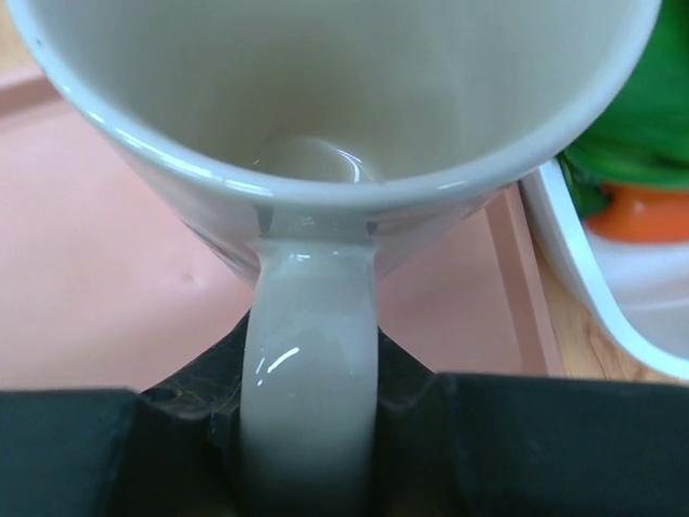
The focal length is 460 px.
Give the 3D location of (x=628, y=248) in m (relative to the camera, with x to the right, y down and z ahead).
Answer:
(0.164, -0.006, 0.280)

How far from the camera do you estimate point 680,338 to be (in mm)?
231

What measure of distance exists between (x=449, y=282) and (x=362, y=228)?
0.197m

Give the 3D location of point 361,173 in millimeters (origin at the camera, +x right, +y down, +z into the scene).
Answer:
(7, -38, 210)

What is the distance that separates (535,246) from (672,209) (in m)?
0.064

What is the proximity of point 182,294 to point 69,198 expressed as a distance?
0.245 ft

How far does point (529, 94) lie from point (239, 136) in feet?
0.372

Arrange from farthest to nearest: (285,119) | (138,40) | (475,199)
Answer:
(285,119)
(138,40)
(475,199)

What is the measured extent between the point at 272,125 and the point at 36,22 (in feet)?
0.441

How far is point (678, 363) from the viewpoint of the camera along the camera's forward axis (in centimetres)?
20.6

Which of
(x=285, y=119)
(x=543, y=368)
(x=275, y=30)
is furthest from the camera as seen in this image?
(x=543, y=368)

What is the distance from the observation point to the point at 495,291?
10.17 inches

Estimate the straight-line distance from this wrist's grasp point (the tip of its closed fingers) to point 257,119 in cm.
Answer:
8.3

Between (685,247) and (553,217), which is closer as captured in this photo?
(553,217)

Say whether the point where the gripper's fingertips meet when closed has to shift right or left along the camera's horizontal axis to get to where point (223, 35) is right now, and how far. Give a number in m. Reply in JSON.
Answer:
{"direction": "left", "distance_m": 0.019}

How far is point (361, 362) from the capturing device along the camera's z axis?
0.224 ft

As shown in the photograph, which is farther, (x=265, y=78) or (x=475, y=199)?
(x=265, y=78)

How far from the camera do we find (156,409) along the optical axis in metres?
0.033

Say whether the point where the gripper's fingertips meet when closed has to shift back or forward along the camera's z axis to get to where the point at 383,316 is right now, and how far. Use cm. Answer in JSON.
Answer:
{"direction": "forward", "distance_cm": 10.5}

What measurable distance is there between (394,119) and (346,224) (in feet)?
0.378

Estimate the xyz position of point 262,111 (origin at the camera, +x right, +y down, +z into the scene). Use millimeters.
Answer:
(-33, -58, 180)

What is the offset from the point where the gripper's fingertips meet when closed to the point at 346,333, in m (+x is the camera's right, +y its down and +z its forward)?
(0.018, -0.006, -0.079)

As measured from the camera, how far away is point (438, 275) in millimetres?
255

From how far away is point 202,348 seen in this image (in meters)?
0.241

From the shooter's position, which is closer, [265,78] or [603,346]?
[265,78]

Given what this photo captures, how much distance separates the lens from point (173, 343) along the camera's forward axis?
0.238 metres

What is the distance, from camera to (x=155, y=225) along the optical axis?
23.0 cm
